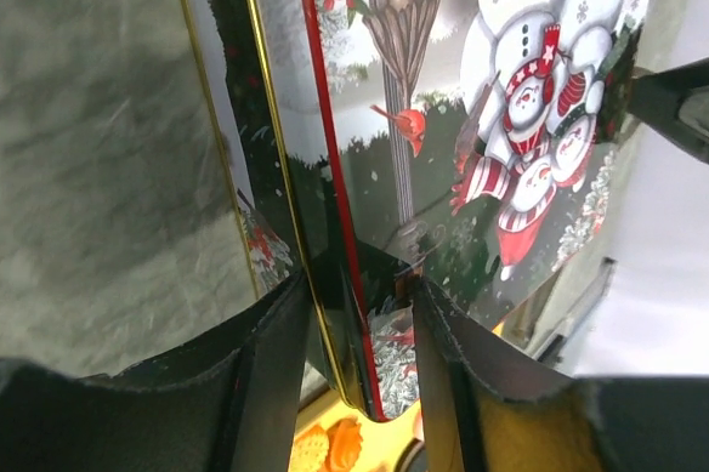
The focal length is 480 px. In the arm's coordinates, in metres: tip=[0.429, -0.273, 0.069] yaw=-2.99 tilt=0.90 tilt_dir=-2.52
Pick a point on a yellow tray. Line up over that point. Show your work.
Yellow tray: at (386, 441)
Where the gripper would land: (361, 282)
Gap right in the picture ~ 0.084 m
Gap up in the picture ~ -0.218 m
Picture right, in the arm's axes = (cos(yaw), sin(yaw)) = (cos(-2.99), sin(-2.99)) = (-0.989, -0.151)
Picture up, in the arm's axes = (-sin(yaw), cos(yaw)) = (0.151, -0.989)
Move = gap right * picture right + gap up * picture up = 0.084 * (-0.989, -0.151) + (-0.218) * (0.151, -0.989) = (-0.116, 0.203) m
Target = tip + move = (0.429, -0.273) + (-0.116, 0.203) = (0.313, -0.070) m
Distance to move = sqrt((-0.116)**2 + 0.203**2) = 0.234 m
Lined up before the move (within 0.02 m)? 0.234 >= 0.02, so no
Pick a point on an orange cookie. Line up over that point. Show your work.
Orange cookie: at (346, 441)
Where the gripper would land: (361, 282)
Gap right in the picture ~ 0.034 m, after correcting for the viewing angle (in raw pixels, the point is left of the landing spot)
Gap up in the picture ~ -0.157 m
Picture right, in the arm's axes = (cos(yaw), sin(yaw)) = (cos(-2.99), sin(-2.99)) = (-0.989, -0.151)
Picture up, in the arm's axes = (-sin(yaw), cos(yaw)) = (0.151, -0.989)
Move = gap right * picture right + gap up * picture up = 0.034 * (-0.989, -0.151) + (-0.157) * (0.151, -0.989) = (-0.057, 0.150) m
Target = tip + move = (0.429, -0.273) + (-0.057, 0.150) = (0.372, -0.123) m
Distance to move = sqrt((-0.057)**2 + 0.150**2) = 0.160 m
Lined up before the move (within 0.02 m)? 0.160 >= 0.02, so no
